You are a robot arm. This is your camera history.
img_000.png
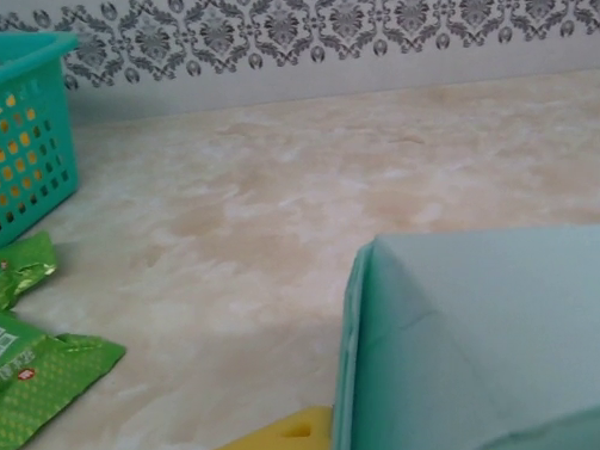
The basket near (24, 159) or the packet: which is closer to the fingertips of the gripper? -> The packet.
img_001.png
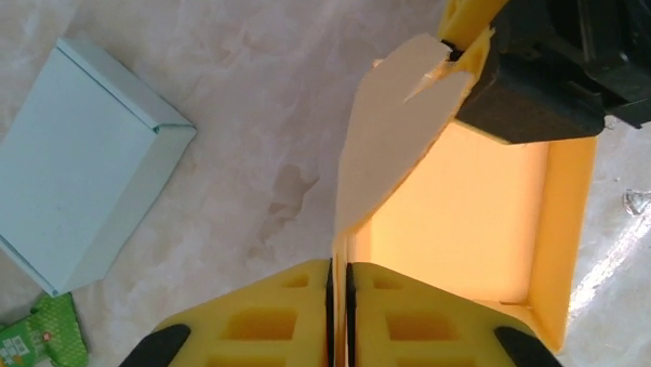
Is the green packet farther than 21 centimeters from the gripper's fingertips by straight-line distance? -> Yep.
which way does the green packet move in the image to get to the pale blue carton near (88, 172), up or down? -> Up.
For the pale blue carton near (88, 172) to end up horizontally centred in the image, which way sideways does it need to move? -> Right.
